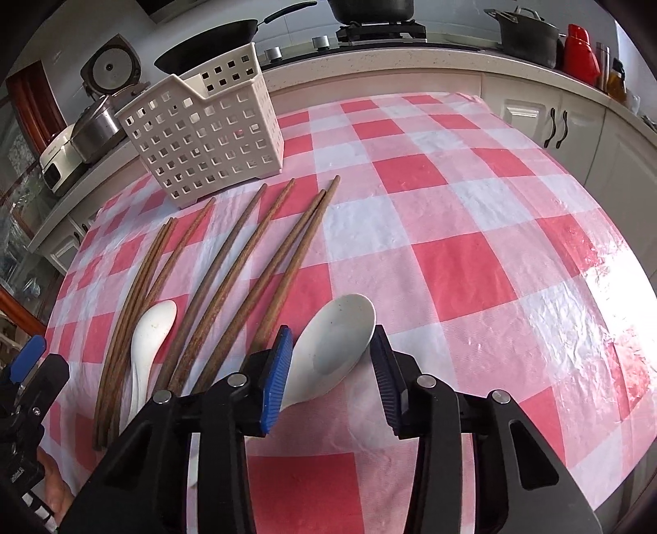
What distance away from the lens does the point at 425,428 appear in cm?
5.7

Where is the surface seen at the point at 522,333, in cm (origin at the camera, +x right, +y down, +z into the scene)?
(11.0, 3.5, 11.1)

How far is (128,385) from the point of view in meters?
0.137

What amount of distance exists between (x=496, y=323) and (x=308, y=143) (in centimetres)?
28.3

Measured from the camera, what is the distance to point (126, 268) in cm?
22.8

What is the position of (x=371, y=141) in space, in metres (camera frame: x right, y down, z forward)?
(0.048, -0.151, 0.263)

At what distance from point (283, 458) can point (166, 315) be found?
131mm

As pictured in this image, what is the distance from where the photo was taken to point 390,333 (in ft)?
0.431

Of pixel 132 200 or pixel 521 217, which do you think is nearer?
pixel 521 217

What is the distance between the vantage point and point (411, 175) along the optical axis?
0.209 metres

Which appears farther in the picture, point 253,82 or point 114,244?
point 114,244

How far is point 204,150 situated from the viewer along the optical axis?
213 mm

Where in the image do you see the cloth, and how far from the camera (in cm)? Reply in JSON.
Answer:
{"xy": [452, 206], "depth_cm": 17.7}

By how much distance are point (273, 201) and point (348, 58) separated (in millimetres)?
310

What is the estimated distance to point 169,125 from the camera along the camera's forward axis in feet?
0.593

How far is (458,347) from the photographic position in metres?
0.118

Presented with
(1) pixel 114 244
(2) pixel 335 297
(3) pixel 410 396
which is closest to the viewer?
(3) pixel 410 396

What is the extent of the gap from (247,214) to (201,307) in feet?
0.310
